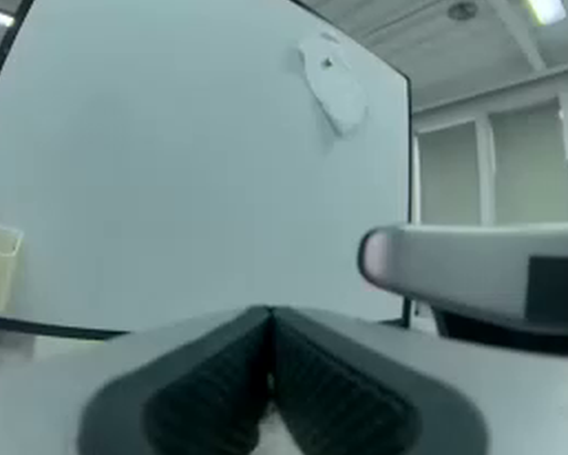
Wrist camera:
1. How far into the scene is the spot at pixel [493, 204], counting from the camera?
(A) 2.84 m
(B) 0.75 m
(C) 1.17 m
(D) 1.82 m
A
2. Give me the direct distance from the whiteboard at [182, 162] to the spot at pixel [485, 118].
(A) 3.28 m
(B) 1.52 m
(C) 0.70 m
A
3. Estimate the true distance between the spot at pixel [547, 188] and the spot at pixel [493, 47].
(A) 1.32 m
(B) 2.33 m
A
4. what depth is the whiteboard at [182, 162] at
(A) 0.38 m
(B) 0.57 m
B
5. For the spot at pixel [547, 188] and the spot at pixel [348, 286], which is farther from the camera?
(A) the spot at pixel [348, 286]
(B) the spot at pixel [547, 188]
B
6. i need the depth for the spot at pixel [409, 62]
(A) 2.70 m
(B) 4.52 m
A
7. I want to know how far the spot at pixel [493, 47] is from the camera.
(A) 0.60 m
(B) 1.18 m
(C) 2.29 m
C
